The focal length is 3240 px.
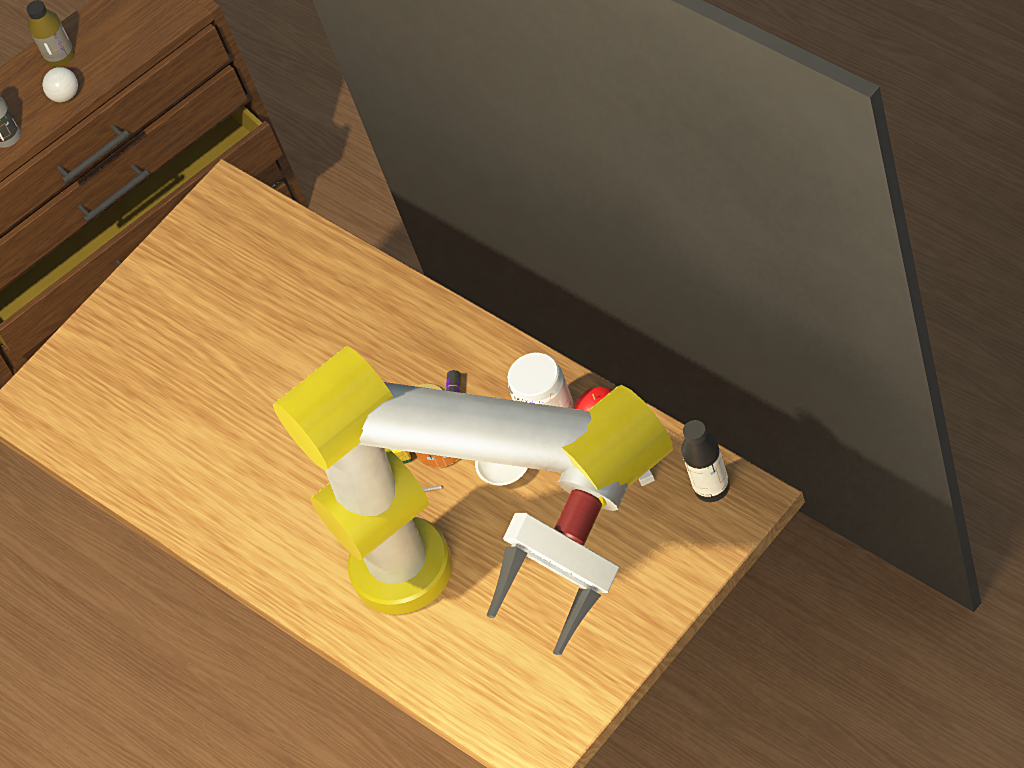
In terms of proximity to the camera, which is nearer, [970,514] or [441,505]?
[441,505]

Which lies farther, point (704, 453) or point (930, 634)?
point (930, 634)

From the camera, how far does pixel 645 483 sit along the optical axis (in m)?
4.43

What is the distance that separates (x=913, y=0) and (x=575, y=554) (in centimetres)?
200.0

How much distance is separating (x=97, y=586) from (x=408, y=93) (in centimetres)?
104.3

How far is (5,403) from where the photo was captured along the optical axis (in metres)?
4.75

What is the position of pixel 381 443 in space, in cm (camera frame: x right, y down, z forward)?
(-16.3, 7.4, 404.0)

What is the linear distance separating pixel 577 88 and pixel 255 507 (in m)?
0.74

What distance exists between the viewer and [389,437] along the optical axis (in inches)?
158.67

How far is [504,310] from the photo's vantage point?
539.6 centimetres

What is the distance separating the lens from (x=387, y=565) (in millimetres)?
4349

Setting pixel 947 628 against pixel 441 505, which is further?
pixel 947 628

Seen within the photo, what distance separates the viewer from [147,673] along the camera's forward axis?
5286 mm

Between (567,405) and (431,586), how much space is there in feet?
1.04

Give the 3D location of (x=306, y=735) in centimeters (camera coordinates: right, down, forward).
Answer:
(-32.7, 55.9, 515.5)

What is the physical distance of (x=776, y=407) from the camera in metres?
4.93

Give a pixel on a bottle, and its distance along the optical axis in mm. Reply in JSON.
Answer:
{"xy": [704, 463], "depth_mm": 4315}

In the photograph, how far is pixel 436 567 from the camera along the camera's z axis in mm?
4388
